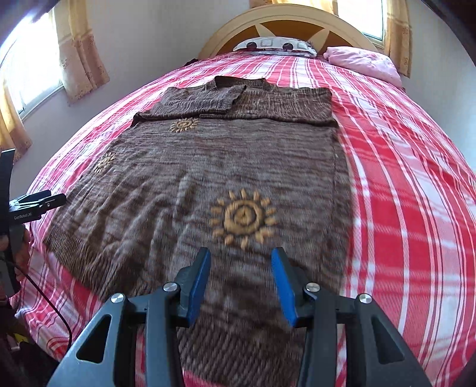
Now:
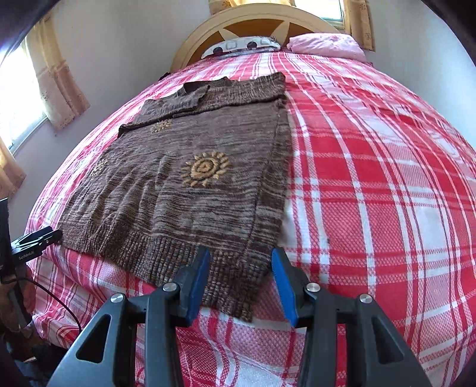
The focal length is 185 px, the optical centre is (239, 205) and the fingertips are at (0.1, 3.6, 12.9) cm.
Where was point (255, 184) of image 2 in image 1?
[313, 267]
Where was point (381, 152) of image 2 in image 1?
[431, 229]
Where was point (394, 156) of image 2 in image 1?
[440, 235]
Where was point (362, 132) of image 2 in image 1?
[417, 198]
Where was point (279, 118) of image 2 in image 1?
[336, 159]
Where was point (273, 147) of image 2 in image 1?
[333, 208]
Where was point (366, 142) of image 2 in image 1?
[420, 214]
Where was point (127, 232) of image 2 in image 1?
[134, 281]
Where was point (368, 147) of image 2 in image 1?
[421, 222]
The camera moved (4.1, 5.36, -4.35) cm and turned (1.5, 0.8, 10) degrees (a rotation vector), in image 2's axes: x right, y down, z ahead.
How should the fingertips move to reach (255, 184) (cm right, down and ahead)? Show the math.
In image 1: (313, 267)
Lens distortion: large, but it has little effect on this depth
Corrected for the turn = (313, 267) rotated by (-1.5, -0.8, -10) degrees = (321, 258)
Shift in y = 258 - 184 = 74 px
Pixels from centre = 258 - 205 = 53 px
Depth = (focal length * move down - pixels from centre * move ahead) / shift = (185 * 5.36 - 53 * (-4.35)) / 74 = (991.6 - (-230.55)) / 74 = 1222.15 / 74 = 16.5 cm
Right of the camera = (x - centre x) * depth / focal length = (255 - 239) * 16.5 / 185 = 1.4 cm
Down from the camera = (y - centre y) * depth / focal length = (184 - 205) * 16.5 / 185 = -1.9 cm
From the fingertips = (right, down, depth) - fingertips = (1.4, -1.9, 16.5) - (0.1, 3.6, 12.9) = (1.3, -5.5, 3.6) cm
Between the fingers? no
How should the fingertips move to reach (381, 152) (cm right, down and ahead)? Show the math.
In image 1: (431, 229)
Lens distortion: too large to triangulate
Depth by eye ≈ 15.6 cm
Right of the camera ≈ 16.0 cm
Down from the camera ≈ -6.0 cm
From the fingertips = (right, down, depth) - fingertips = (16.0, -6.0, 15.6) - (0.1, 3.6, 12.9) = (15.9, -9.6, 2.7) cm
Between the fingers? no
